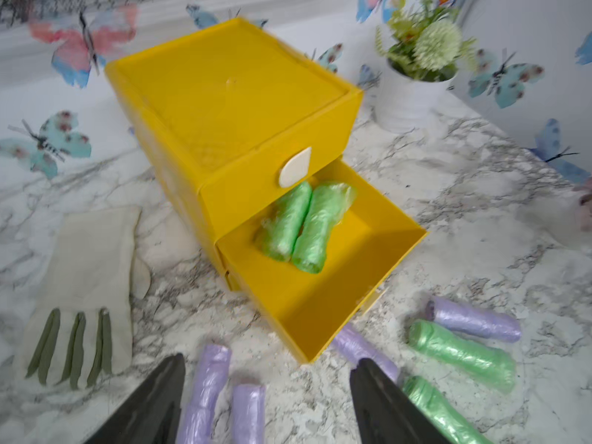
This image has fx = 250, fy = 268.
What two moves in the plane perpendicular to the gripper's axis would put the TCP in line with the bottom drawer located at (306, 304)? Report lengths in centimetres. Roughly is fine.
right by 5, down by 12
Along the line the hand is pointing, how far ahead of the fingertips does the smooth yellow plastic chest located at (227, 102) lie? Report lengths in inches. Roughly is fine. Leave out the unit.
8
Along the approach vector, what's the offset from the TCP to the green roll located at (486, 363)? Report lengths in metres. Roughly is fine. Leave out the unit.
0.13
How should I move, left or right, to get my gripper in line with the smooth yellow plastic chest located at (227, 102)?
left
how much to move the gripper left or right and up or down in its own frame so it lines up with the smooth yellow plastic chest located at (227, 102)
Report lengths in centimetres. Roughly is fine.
left by 4, up by 8
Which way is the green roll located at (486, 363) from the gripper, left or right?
right
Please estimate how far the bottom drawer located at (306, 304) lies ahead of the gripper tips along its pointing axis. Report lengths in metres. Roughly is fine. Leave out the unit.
0.16
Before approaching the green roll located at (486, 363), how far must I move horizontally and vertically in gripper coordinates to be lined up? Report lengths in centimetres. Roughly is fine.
right by 27, down by 18
